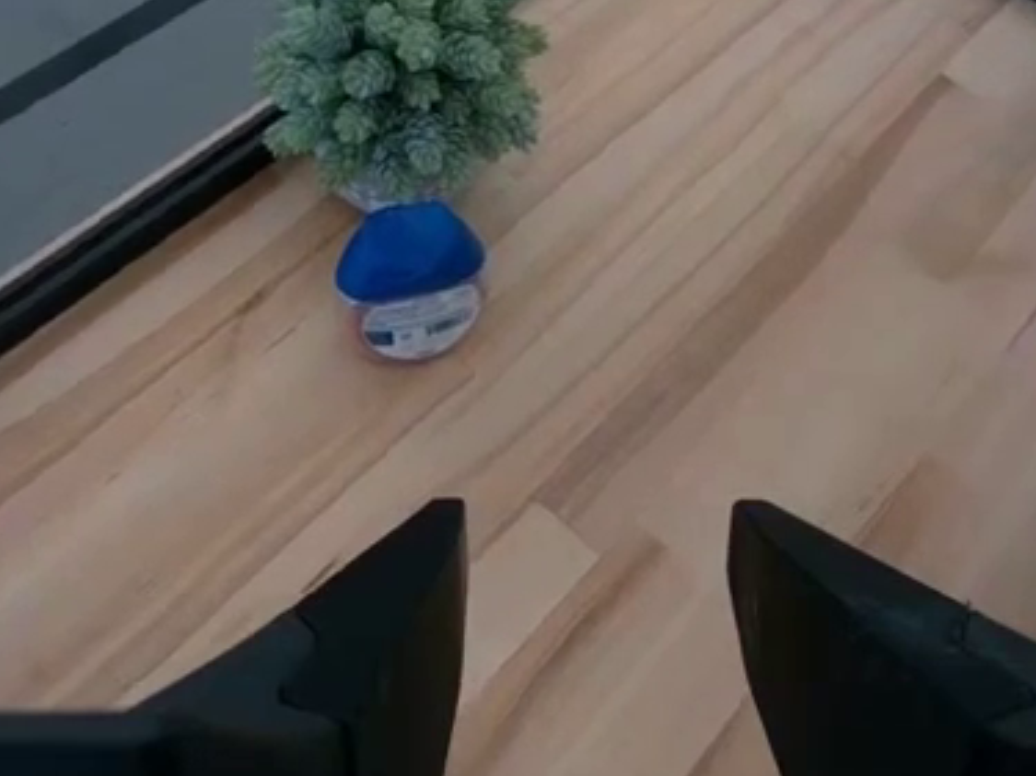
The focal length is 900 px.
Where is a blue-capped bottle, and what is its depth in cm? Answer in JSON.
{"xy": [413, 258], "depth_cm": 40.4}
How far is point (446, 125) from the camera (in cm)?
43.1
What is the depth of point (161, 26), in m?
1.71
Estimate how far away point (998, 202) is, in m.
0.56
